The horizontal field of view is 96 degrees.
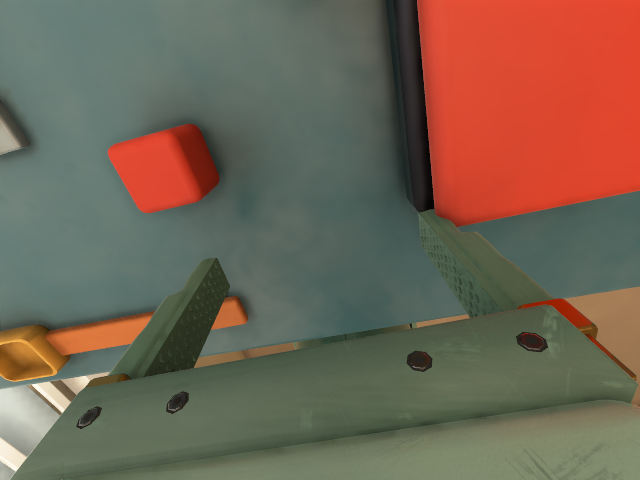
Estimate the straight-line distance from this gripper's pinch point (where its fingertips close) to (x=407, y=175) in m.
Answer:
0.062

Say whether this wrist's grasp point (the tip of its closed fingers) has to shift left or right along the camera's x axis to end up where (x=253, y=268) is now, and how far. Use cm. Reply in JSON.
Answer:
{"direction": "left", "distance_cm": 4.5}

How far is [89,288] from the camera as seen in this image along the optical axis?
0.211 meters

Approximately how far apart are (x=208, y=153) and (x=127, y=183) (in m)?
0.042

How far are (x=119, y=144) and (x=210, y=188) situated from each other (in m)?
0.043

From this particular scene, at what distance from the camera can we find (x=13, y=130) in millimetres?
154

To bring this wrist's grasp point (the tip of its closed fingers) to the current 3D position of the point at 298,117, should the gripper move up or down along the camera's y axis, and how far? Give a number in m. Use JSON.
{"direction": "up", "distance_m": 0.071}

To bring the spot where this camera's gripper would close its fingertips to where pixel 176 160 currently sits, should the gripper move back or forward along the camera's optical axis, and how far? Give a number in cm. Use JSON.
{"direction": "back", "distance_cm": 2.1}

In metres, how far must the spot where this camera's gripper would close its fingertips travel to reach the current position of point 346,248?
0.043

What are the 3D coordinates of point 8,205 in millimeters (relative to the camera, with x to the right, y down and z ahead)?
(-196, -22, 181)

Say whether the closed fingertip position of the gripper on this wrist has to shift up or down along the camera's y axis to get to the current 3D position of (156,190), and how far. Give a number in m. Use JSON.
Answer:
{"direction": "up", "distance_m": 0.030}

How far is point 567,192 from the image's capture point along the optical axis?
121mm

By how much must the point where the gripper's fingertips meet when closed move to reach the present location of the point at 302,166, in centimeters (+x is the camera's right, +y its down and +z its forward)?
(-0.9, -4.8, 1.4)

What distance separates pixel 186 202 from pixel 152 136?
32mm

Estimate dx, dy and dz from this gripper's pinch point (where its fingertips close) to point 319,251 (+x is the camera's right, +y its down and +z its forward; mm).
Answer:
(0, 2, 40)

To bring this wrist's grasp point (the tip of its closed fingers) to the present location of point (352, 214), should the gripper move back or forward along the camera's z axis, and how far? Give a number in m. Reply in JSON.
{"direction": "forward", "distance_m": 0.027}

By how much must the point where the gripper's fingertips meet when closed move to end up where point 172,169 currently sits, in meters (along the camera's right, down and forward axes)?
(-0.067, -0.039, -0.020)

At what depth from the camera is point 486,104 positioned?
4.27 inches

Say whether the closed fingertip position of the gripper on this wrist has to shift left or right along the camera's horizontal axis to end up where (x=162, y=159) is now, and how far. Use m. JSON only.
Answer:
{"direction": "left", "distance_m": 0.071}

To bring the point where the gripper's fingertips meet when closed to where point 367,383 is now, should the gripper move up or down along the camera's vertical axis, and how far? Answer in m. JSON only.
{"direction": "down", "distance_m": 0.021}
